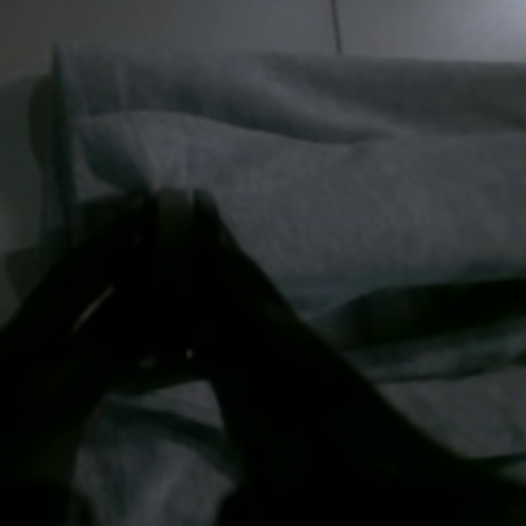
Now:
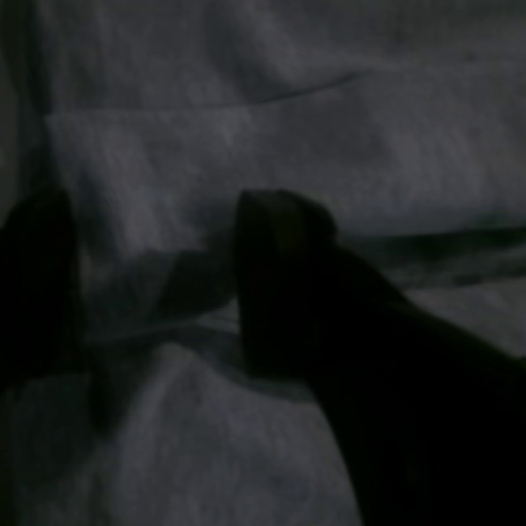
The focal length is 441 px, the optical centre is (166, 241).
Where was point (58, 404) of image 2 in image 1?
out of view
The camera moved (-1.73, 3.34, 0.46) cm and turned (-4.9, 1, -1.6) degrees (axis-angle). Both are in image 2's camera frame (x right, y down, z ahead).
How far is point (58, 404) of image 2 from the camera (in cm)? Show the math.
In image 1: out of view, so can't triangulate
Depth ≈ 12.6 cm
